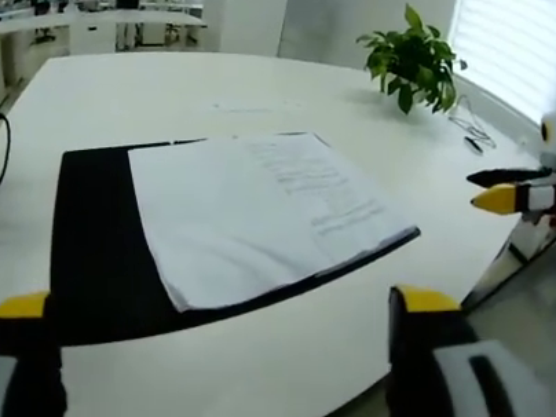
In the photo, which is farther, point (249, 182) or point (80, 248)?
point (249, 182)

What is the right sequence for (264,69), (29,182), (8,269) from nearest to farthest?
(8,269), (29,182), (264,69)

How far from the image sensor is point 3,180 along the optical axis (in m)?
0.273

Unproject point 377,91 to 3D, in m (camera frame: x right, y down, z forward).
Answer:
(0.454, -0.485, 1.139)

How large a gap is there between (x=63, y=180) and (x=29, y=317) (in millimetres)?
336

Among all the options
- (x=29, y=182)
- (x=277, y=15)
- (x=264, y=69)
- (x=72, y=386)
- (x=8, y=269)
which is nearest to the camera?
(x=72, y=386)

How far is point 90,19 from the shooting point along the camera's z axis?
60.85 inches

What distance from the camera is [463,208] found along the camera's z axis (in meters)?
0.525

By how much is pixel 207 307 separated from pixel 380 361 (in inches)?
7.18

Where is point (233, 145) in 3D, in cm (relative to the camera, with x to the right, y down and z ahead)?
(-7.5, -10.7, 47.6)

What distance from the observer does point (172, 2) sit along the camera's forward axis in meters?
4.112

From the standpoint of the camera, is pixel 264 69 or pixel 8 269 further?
pixel 264 69

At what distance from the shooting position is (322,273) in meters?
0.318

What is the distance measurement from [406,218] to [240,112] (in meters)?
0.414

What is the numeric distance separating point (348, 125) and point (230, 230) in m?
0.499

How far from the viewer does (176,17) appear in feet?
7.060

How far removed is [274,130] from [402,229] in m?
0.328

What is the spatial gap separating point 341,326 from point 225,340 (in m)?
0.118

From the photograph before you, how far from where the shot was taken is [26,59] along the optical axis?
246.2cm

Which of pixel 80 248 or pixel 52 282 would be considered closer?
pixel 52 282

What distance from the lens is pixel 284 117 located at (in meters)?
0.643

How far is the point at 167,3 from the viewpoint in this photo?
3.821m

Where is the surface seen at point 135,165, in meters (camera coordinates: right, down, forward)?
(-0.206, -0.059, 0.381)
